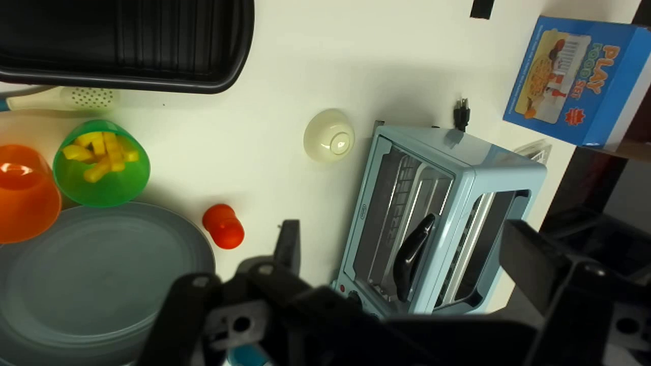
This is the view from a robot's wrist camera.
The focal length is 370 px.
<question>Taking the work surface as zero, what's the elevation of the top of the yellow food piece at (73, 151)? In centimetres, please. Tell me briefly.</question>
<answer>Its top is 4.9 centimetres up.</answer>
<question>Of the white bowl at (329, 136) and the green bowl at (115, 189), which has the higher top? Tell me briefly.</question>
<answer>The green bowl is taller.</answer>
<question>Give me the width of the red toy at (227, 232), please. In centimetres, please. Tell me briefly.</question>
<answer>Around 4.0 centimetres across.</answer>
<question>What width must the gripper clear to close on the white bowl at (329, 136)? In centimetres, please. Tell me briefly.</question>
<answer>About 7.4 centimetres.</answer>
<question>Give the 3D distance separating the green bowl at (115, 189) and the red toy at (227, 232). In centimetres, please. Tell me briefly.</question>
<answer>approx 14.0 centimetres</answer>
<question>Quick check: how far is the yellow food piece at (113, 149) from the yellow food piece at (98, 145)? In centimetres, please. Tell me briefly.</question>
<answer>Around 1.5 centimetres, point to point.</answer>
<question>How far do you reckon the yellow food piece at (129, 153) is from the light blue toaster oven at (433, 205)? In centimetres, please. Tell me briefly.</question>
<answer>I'd say 39.5 centimetres.</answer>
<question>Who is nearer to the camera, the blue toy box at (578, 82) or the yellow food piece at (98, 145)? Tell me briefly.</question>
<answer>The yellow food piece is closer to the camera.</answer>
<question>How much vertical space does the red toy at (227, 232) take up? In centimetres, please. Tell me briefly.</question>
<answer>I'd say 6.3 centimetres.</answer>
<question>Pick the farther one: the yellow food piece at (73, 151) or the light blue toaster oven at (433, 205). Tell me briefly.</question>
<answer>The light blue toaster oven, it's more distant.</answer>
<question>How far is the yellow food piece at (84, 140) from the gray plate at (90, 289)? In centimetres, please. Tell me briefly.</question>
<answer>Roughly 20.4 centimetres.</answer>
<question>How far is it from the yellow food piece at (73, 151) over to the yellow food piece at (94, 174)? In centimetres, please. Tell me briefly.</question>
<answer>I'd say 2.9 centimetres.</answer>
